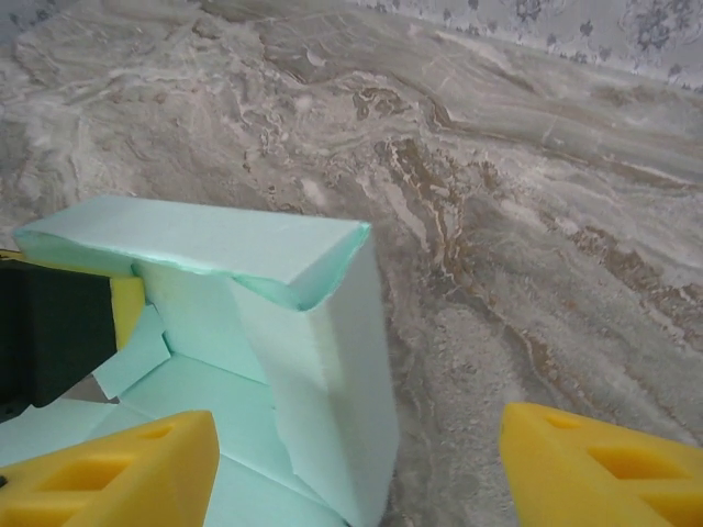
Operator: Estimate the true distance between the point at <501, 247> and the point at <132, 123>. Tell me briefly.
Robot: Somewhere around 34.1 cm.
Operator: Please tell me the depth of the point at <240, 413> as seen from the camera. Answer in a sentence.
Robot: Its depth is about 21.3 cm.
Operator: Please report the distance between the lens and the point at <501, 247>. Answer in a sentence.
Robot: It's 29.7 cm away.
